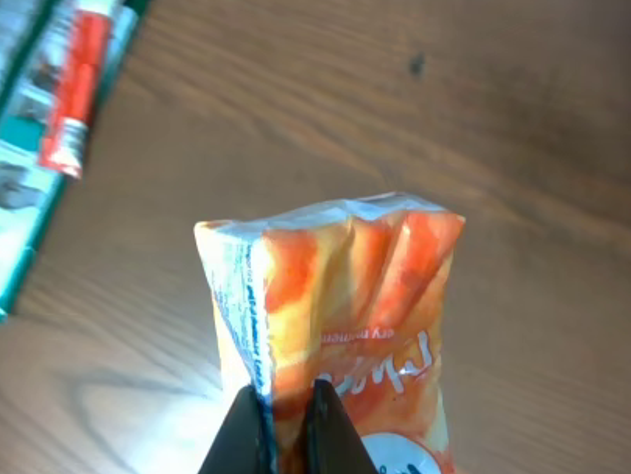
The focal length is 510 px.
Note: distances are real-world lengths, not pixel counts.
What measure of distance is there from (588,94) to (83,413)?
1.322ft

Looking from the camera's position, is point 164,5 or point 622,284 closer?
point 622,284

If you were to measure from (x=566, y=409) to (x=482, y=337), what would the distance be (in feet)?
0.203

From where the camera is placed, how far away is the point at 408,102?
348 millimetres

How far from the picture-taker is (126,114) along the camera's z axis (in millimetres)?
376

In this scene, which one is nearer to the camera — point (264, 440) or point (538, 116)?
point (264, 440)

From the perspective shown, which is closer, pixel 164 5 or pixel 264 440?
pixel 264 440

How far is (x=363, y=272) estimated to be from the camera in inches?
3.87

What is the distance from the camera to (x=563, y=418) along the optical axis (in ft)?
1.013

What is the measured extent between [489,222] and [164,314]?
0.228 m

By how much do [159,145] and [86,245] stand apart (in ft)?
0.305

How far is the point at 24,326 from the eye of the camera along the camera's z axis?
1.197 feet

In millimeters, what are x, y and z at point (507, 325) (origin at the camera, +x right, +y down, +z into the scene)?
(118, 54, 320)

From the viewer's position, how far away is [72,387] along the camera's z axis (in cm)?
35.3

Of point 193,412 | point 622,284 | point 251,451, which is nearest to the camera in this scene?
point 251,451

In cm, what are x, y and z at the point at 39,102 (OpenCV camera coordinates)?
(-21.0, -10.3, 36.9)

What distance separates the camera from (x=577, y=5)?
0.342m

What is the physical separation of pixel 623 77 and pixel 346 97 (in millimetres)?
174

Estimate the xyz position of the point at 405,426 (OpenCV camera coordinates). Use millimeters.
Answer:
(19, 41, 110)

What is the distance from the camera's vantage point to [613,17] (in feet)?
1.107

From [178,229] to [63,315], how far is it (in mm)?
109

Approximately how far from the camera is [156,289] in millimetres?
355

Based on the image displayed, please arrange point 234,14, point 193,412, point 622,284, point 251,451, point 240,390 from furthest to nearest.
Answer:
point 234,14 > point 193,412 > point 622,284 > point 240,390 > point 251,451
